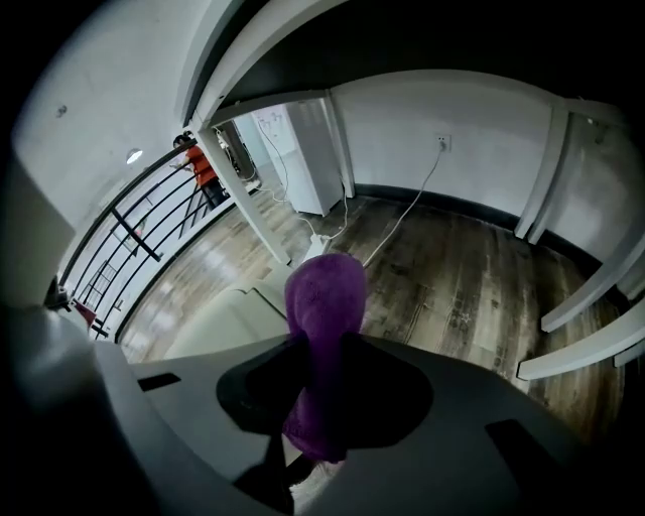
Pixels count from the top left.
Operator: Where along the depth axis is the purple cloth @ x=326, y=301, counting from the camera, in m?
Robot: It's 0.103 metres away.
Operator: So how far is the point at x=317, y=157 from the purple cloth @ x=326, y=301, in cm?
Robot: Best guess: 92.6 centimetres.
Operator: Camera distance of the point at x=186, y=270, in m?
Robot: Roughly 1.111 metres.
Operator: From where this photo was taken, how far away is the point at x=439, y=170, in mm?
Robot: About 623 millimetres from the camera.
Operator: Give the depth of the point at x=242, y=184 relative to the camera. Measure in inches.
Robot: 19.1 inches.
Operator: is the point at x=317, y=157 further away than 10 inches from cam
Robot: yes
